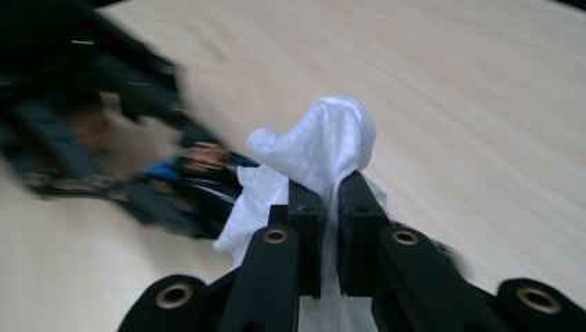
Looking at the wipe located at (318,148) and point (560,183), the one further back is point (560,183).
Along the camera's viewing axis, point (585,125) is 220 millimetres out.
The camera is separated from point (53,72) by 141 millimetres.
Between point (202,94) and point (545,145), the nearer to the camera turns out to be point (545,145).
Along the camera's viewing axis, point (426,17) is 321 millimetres out.
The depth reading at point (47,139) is 127 millimetres.
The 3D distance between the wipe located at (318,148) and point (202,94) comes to 199 millimetres.
